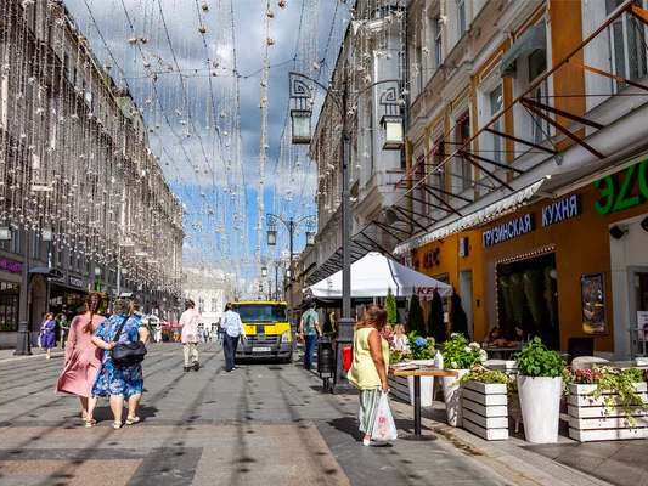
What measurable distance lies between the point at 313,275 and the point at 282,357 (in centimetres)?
2802

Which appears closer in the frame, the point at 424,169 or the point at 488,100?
the point at 488,100

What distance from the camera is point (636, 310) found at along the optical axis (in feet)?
40.2

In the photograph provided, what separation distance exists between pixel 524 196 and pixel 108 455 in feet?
25.7

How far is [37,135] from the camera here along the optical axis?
109 ft

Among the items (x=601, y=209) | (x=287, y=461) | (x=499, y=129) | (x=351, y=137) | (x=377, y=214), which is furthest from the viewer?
(x=351, y=137)

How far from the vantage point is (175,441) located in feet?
25.0

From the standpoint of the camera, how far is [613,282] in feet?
40.8

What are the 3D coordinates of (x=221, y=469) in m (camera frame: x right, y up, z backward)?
(-0.93, -2.07, -6.24)

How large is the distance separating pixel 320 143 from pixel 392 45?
44.4 ft

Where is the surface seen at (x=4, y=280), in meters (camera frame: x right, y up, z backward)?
(-16.53, -1.92, -35.25)

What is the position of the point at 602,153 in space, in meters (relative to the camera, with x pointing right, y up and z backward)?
(4.86, 1.56, -12.06)

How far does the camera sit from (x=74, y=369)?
8781 millimetres

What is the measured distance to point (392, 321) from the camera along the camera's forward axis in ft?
59.3

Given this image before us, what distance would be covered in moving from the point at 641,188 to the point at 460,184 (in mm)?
9586

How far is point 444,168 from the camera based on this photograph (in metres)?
21.6

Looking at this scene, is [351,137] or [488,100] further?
[351,137]

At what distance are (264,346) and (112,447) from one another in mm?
14343

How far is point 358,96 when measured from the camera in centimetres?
2842

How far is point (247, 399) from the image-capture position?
1186 centimetres

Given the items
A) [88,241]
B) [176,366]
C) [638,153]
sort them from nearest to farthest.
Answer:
[638,153] → [176,366] → [88,241]

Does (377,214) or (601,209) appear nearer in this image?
(601,209)

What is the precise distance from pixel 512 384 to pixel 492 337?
815cm
